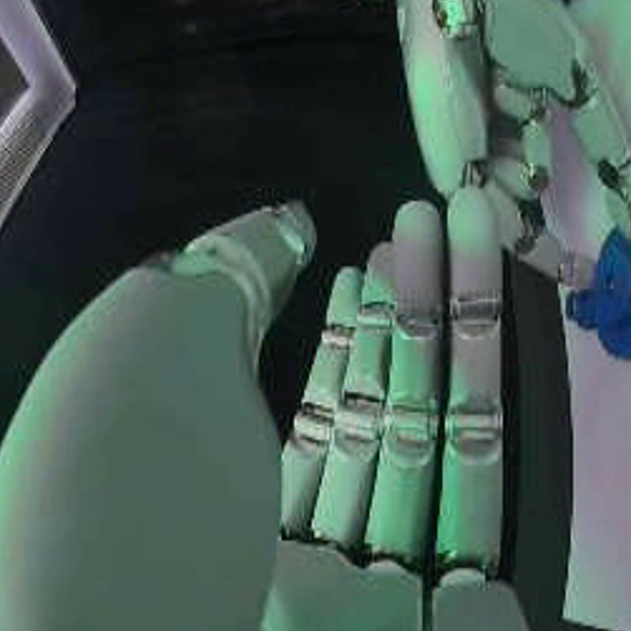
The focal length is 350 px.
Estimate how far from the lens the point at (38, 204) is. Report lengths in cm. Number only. 91.7
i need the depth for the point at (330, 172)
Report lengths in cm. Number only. 79.3
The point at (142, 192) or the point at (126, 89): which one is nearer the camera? point at (142, 192)
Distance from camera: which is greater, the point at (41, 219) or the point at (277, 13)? point at (277, 13)
